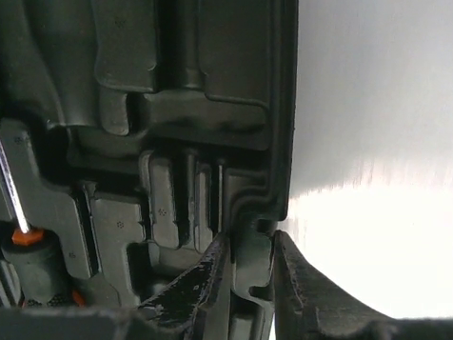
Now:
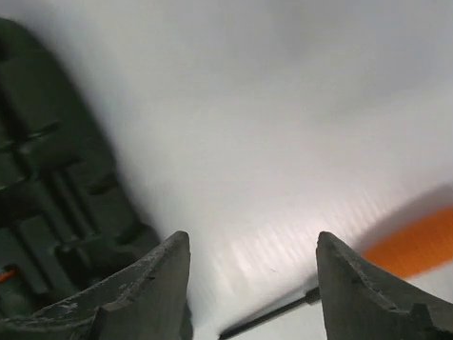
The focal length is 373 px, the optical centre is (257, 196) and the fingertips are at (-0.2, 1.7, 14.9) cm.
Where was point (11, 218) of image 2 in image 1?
[75, 171]
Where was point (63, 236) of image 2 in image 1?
[154, 234]
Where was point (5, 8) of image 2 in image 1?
out of view
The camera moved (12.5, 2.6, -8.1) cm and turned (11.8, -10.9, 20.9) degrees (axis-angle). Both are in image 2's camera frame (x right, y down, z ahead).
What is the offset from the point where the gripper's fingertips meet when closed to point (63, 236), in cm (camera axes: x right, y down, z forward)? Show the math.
In image 1: (154, 234)
Lens distortion: small
Corrected for the turn = (154, 234) rotated by (-11.8, 10.9, -20.9) degrees = (257, 333)
Shift in x = 257 - 63 = 194 px
Pixels from centre = 257 - 257 = 0 px
Depth = (focal length * move right - pixels from centre * move ahead) / shift = (373 * 12.5 - 0 * (-8.1)) / 194 = (4662.5 - 0) / 194 = 4662.5 / 194 = 24.0 cm
Right of the camera = (x - centre x) * depth / focal length = (63 - 257) * 24.0 / 373 = -12.5 cm
Down from the camera = (y - centre y) * depth / focal length = (236 - 196) * 24.0 / 373 = 2.6 cm
From the fingertips = (right, down, depth) - fingertips = (-12.5, 2.6, 24.0) - (-0.2, 1.7, 14.9) = (-12.3, 0.9, 9.1) cm
If I closed now, would that point be between the fingertips? no
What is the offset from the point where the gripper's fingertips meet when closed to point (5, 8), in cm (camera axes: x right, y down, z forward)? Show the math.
In image 1: out of view, so can't triangulate
Depth by eye: about 20.7 cm
Right of the camera: about -14.2 cm
Down from the camera: about -10.6 cm
From the fingertips = (right, down, depth) - fingertips = (-14.2, -10.6, 20.7) - (-0.2, 1.7, 14.9) = (-14.0, -12.3, 5.8) cm
If I closed now, would that point be between the fingertips? no
